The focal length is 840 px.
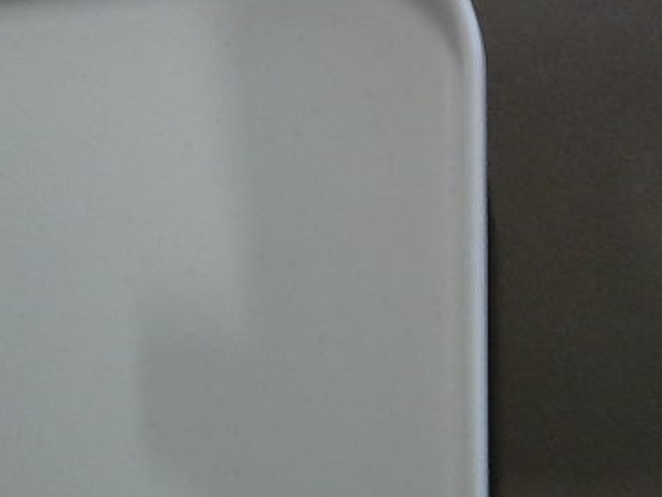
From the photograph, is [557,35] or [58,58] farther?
[58,58]

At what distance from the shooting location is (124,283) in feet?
0.690

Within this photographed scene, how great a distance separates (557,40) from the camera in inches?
7.03

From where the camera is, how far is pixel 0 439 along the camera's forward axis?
0.225 meters

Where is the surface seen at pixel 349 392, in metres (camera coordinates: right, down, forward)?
(0.004, 0.032, 0.192)

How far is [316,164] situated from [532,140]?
0.163 ft

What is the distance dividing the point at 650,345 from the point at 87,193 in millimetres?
139

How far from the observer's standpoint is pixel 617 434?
7.12 inches

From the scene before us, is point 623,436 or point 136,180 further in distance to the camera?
point 136,180

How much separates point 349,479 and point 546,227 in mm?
71

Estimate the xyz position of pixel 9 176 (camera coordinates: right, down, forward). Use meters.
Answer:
(-0.083, -0.019, 0.225)

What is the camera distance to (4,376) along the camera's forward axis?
0.737ft

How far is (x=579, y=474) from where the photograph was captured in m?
0.185

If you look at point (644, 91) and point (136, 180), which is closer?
point (644, 91)

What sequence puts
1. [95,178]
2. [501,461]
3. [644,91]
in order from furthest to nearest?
[95,178]
[501,461]
[644,91]

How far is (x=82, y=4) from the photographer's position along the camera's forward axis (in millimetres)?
220

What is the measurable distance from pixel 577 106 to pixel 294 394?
0.298 feet

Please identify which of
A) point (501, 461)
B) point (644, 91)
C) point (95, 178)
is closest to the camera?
point (644, 91)

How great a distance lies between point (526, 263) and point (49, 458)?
0.127m

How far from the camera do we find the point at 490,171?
0.187 meters

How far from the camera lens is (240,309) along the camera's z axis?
0.654 ft

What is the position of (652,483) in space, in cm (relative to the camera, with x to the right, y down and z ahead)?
(6.9, 5.0, 17.9)

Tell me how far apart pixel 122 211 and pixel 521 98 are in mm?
100
